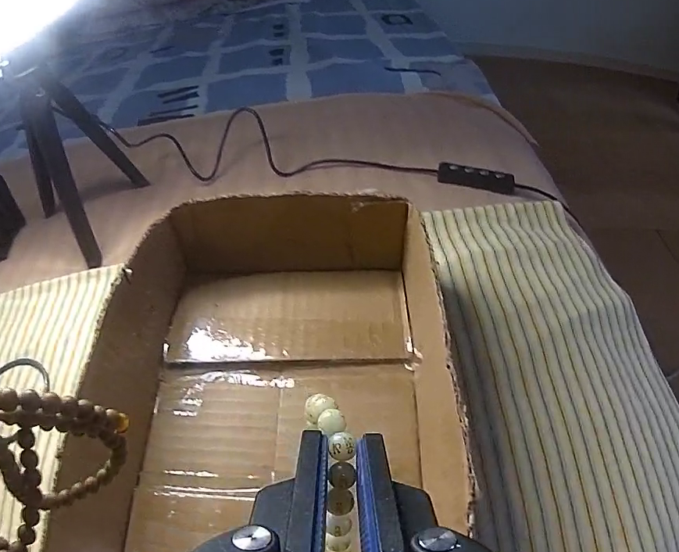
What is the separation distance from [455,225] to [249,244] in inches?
6.27

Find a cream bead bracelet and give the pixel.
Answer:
(330, 421)

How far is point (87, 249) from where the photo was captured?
37.6cm

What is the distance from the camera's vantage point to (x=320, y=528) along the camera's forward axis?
0.080 m

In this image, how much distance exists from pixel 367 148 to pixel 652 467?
0.377 meters

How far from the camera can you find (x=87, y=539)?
0.180m

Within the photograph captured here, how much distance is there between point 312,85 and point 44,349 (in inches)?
18.86

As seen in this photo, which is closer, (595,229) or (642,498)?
(642,498)

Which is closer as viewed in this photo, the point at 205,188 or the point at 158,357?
the point at 158,357

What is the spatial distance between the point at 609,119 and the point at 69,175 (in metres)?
1.429

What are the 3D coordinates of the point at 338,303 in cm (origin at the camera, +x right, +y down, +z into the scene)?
(0.0, 1.8, 31.3)

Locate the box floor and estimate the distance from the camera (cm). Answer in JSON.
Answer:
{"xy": [283, 324], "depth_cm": 30.3}

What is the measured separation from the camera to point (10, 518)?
21.4 centimetres

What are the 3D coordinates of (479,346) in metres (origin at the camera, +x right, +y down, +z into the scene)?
(0.087, 0.043, 0.288)

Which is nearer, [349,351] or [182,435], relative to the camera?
[182,435]

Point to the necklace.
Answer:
(33, 457)

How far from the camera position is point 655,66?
1.531m

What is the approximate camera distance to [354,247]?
322 millimetres

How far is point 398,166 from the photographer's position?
441 millimetres

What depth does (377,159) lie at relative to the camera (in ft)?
1.492
